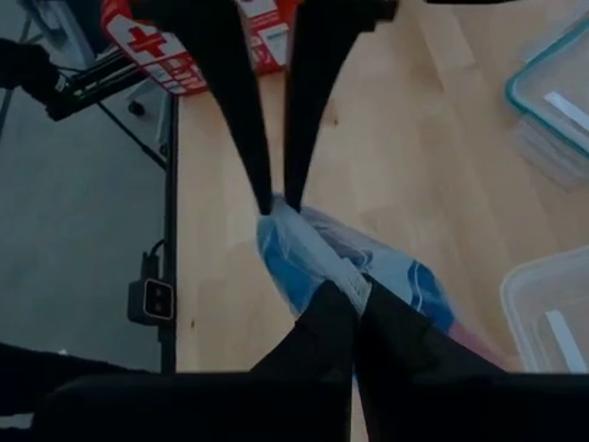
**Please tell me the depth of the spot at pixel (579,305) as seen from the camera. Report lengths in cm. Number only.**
32.5

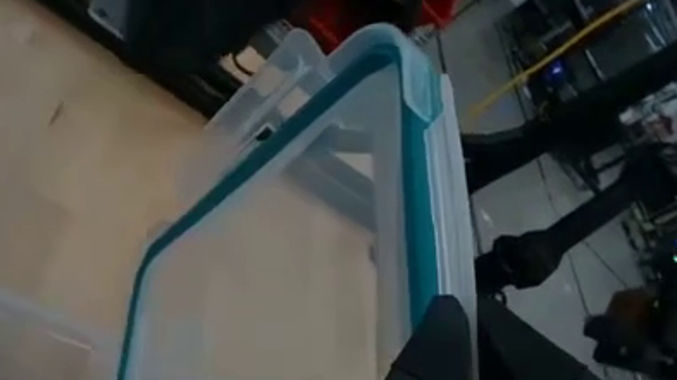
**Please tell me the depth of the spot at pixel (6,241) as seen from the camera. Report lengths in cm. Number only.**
43.1

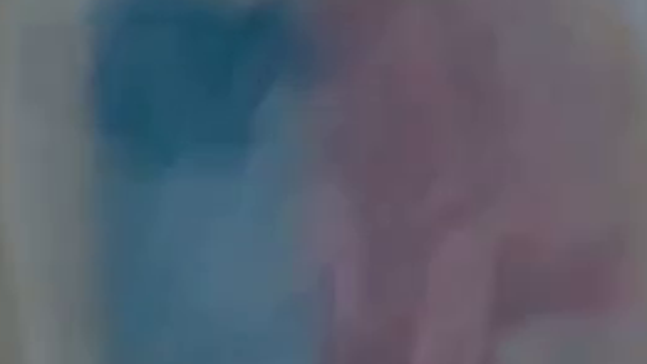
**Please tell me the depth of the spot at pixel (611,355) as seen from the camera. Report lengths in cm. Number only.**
23.7

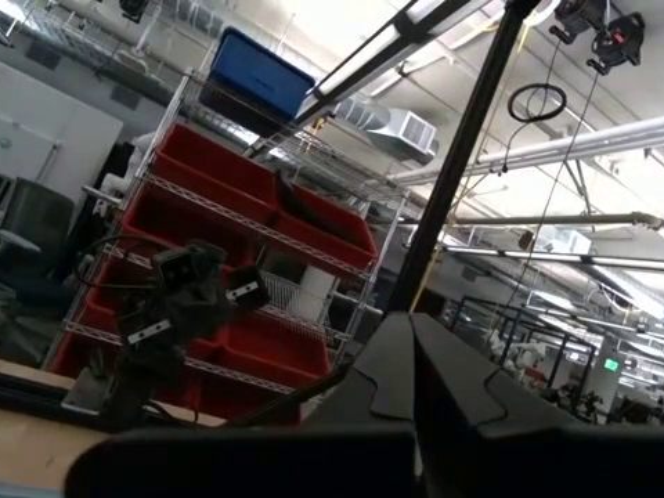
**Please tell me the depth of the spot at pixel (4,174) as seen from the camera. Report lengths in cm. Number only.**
367.5

